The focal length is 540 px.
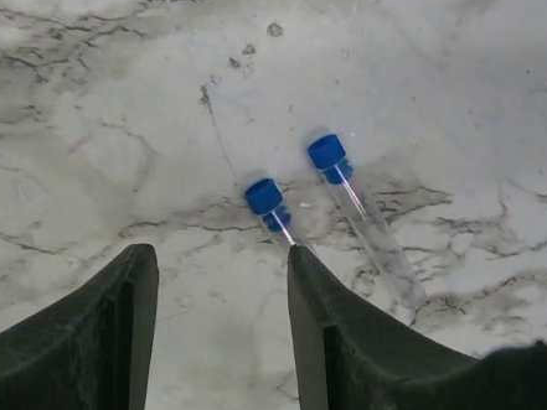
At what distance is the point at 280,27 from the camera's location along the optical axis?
0.649ft

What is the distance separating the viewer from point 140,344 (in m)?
0.135

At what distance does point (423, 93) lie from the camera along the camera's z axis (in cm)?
21.5

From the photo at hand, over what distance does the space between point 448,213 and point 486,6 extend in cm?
8.4

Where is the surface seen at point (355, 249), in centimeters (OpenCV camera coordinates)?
(3.4, 1.9, 22.9)

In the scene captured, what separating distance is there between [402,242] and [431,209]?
0.059ft

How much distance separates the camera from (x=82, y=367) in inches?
3.35

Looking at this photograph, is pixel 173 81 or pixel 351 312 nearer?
pixel 351 312

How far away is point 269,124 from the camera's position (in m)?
0.207

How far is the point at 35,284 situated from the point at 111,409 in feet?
0.399

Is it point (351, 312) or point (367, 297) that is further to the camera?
point (367, 297)

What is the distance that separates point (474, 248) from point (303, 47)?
0.115m

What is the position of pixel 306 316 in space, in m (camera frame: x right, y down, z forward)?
(0.007, 0.024, 0.118)

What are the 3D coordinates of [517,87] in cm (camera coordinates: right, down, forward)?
(9.9, -4.8, 22.2)

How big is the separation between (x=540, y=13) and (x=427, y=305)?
12.8 cm

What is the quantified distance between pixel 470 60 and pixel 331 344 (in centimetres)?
16.5

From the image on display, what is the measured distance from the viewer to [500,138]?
8.92 inches

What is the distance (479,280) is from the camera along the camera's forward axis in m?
0.244

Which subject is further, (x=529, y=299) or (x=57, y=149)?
(x=529, y=299)

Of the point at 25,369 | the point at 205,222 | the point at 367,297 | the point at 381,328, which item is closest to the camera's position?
the point at 25,369

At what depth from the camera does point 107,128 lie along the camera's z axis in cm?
19.6

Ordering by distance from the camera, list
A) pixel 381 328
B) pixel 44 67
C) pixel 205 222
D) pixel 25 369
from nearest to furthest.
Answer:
pixel 25 369 < pixel 381 328 < pixel 44 67 < pixel 205 222

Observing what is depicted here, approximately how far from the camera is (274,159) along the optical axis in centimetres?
21.1
